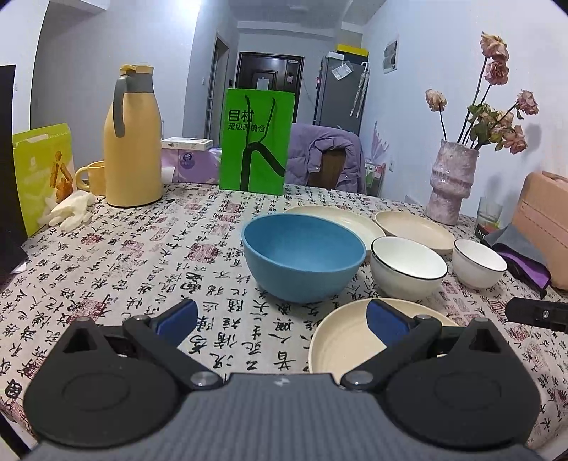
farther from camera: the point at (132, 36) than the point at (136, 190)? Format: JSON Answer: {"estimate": true}
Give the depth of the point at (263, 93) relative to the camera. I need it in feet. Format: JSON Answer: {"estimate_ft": 2.0}
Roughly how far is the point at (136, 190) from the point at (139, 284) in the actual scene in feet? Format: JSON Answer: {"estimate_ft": 1.0}
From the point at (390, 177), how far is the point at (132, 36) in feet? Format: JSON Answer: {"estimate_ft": 10.6}
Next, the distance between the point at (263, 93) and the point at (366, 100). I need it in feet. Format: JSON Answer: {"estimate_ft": 8.9}
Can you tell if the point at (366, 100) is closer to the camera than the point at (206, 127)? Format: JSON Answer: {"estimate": true}
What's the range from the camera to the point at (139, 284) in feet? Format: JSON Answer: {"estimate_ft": 1.0}
